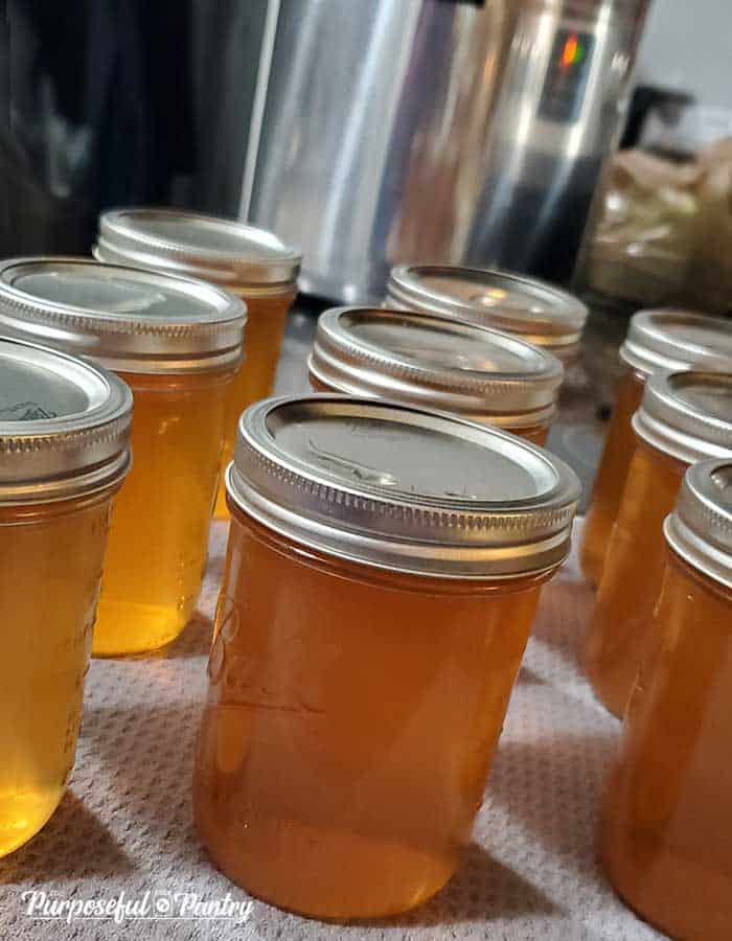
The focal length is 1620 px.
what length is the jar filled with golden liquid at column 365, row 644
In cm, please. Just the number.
11.1

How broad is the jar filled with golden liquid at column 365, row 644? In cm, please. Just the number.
6.5

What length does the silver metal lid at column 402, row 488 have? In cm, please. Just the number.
7.4

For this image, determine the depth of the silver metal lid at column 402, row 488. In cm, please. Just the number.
34.5

